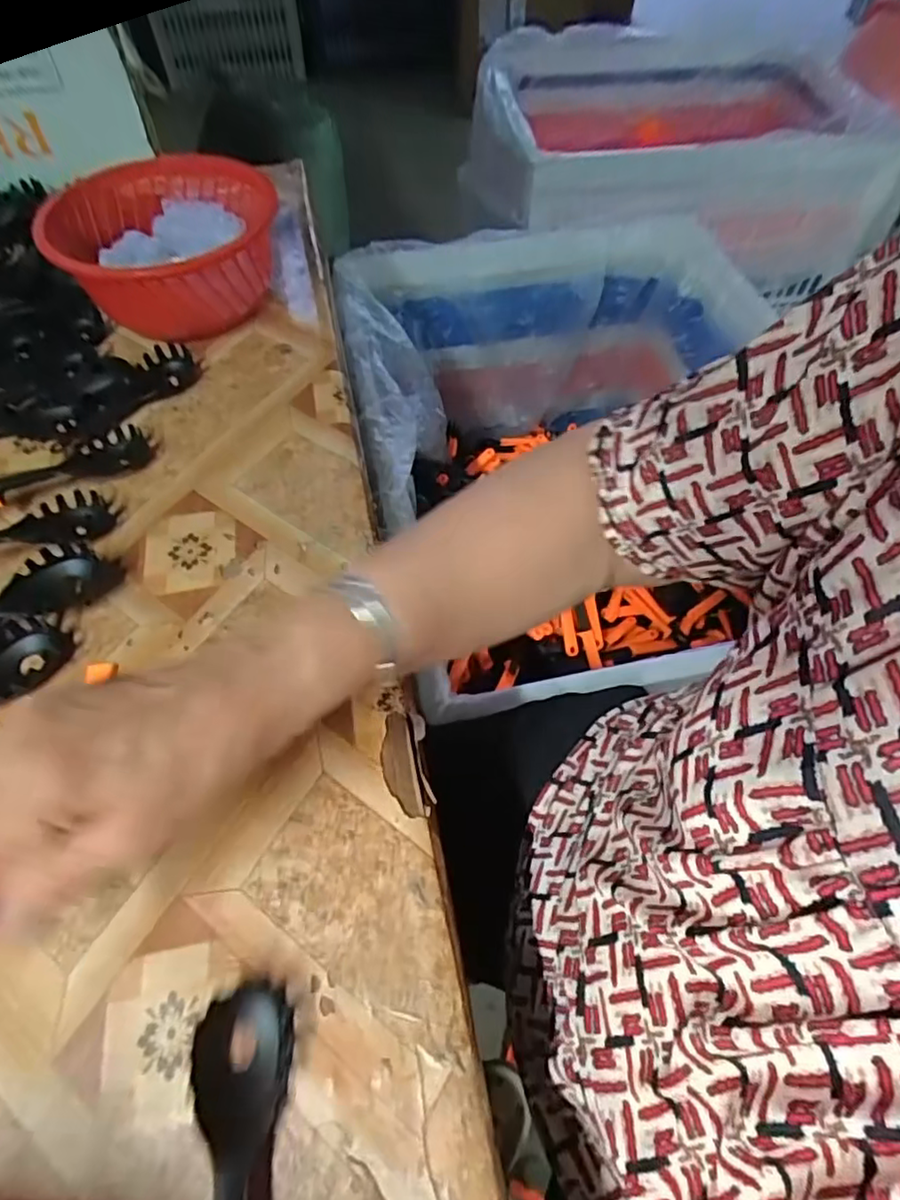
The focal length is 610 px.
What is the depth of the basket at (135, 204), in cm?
51.2
